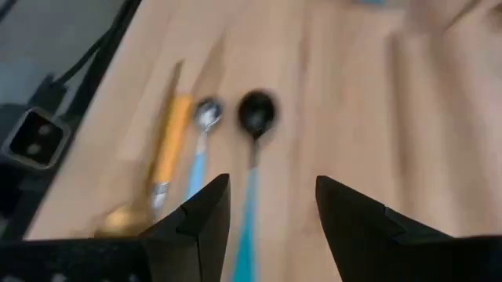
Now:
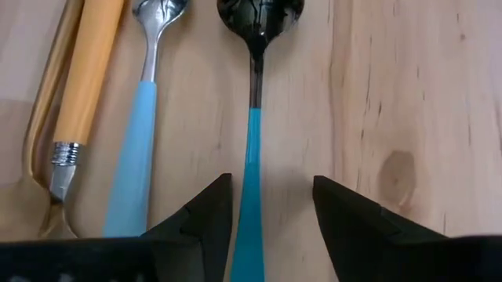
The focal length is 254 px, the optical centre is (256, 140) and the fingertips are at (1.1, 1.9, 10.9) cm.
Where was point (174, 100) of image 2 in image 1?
[212, 163]
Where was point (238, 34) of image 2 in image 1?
[246, 129]
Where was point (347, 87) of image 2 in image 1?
[300, 160]
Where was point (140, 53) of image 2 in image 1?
[196, 138]
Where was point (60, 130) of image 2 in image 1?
[157, 176]
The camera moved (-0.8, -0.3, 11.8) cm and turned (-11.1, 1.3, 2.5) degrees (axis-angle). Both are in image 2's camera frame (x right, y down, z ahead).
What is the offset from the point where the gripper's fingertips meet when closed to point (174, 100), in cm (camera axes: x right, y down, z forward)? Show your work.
In image 1: (212, 163)
Lens distortion: small
Without the rotation = (212, 163) rotated by (11.1, -1.3, -2.5) degrees = (206, 116)
Parallax in x = 206 − 174 = 32 px
Pixels from centre = 206 − 256 = -50 px
Depth = (focal length × move right − pixels from centre × move ahead) / parallax = (254 × (-0.8) − (-50) × 11.8) / 32 = (-203.2 − (-590)) / 32 = 386.8 / 32 = 12.1 cm
Right of the camera = (x − centre x) × depth / focal length = (174 − 256) × 12.1 / 254 = -3.9 cm
Down from the camera = (y − centre y) × depth / focal length = (100 − 140) × 12.1 / 254 = -1.9 cm
From the fingertips = (right, down, depth) − fingertips = (-3.9, -1.9, 12.1) − (1.1, 1.9, 10.9) = (-5.0, -3.8, 1.2) cm
Between the fingers? no
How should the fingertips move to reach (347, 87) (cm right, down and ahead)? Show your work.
In image 1: (300, 160)
Lens distortion: small
Without the rotation = (300, 160) rotated by (11.1, -1.3, -2.5) degrees = (294, 109)
Parallax in x = 294 − 347 = -53 px
Pixels from centre = 294 − 256 = 38 px
Depth = (focal length × move right − pixels from centre × move ahead) / parallax = (254 × (-0.8) − 38 × 11.8) / (-53) = (-203.2 − 448.4) / (-53) = -651.6 / (-53) = 12.3 cm
Right of the camera = (x − centre x) × depth / focal length = (347 − 256) × 12.3 / 254 = 4.4 cm
Down from the camera = (y − centre y) × depth / focal length = (87 − 140) × 12.3 / 254 = -2.6 cm
From the fingertips = (right, down, depth) − fingertips = (4.4, -2.6, 12.3) − (1.1, 1.9, 10.9) = (3.3, -4.5, 1.4) cm
Between the fingers? no
